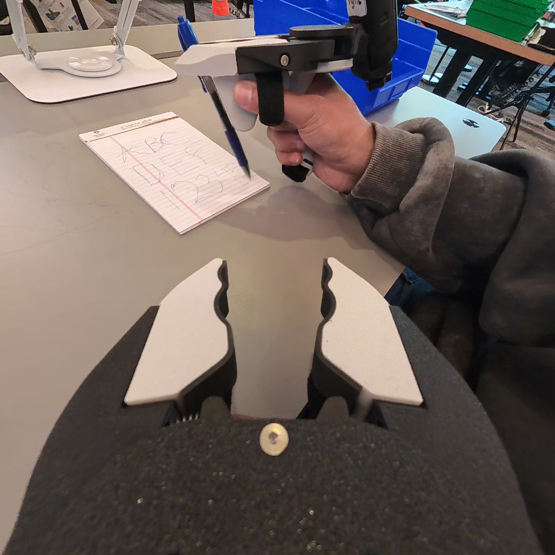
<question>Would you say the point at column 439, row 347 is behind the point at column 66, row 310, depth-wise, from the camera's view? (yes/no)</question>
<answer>Yes.</answer>
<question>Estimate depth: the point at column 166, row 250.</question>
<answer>218 mm.</answer>
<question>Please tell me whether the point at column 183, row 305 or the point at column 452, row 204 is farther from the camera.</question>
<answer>The point at column 452, row 204.</answer>
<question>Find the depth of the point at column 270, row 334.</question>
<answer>188 mm.</answer>
